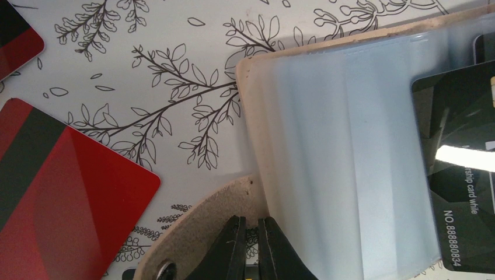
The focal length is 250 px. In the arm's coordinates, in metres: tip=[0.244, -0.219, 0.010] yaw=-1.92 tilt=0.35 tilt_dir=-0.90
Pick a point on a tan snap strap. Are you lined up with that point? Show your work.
Tan snap strap: pixel (199, 234)
Going straight down, the gripper lands at: (252, 228)
Offset right in the picture: about -0.021 m
Offset up in the picture: about -0.001 m
Picture right, in the arm's axes = (cos(yaw), sin(yaw)) = (cos(-1.92), sin(-1.92)) = (-0.342, -0.940)
Picture up, in the arm's axes = (-sin(yaw), cos(yaw)) = (0.940, -0.342)
Move = offset right * picture right + offset up * picture up = -0.021 * (-0.342, -0.940) + (-0.001) * (0.940, -0.342) = (0.006, 0.020) m
New position = tip + move = (0.244, -0.219) + (0.006, 0.020) = (0.250, -0.199) m
Length of the move = sqrt(0.006^2 + 0.020^2) = 0.021 m
Lined up (within 0.02 m)? 0.021 >= 0.02, so no
